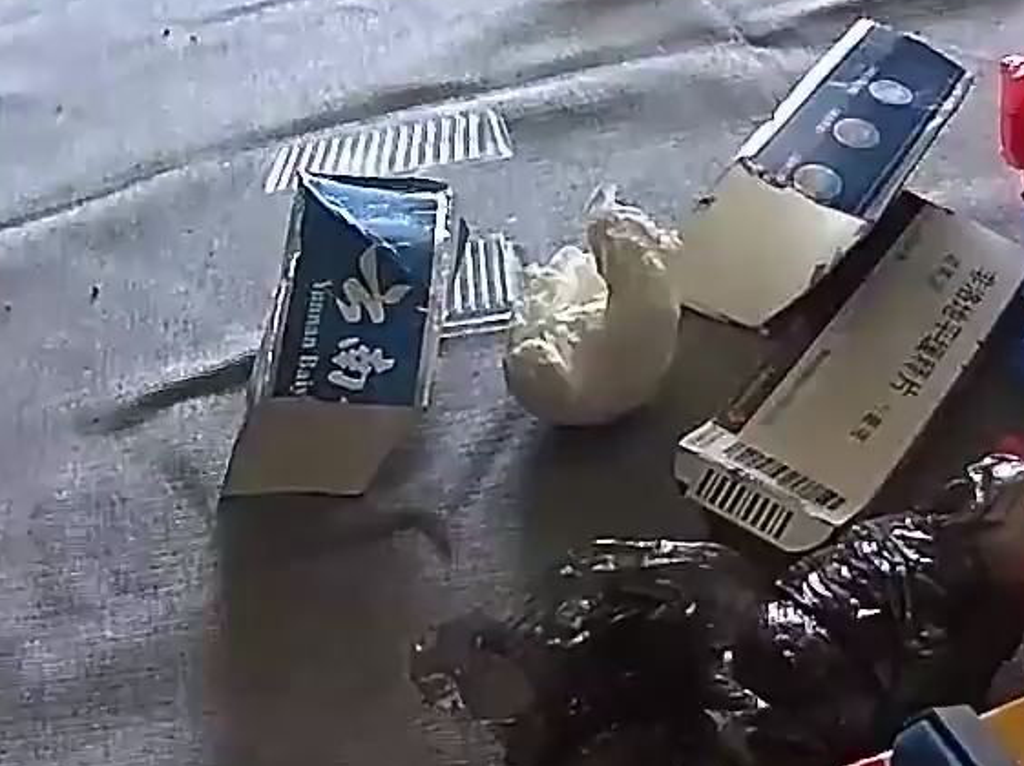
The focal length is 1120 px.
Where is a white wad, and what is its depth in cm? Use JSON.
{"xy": [592, 329], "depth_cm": 27.5}
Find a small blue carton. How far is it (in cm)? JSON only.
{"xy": [345, 329], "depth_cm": 26.6}
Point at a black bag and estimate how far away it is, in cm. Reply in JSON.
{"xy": [647, 748], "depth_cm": 19.0}
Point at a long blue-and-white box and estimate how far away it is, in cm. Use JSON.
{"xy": [855, 130], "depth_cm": 27.3}
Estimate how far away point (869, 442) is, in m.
0.25
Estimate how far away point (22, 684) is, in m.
0.28
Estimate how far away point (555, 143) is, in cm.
37.3
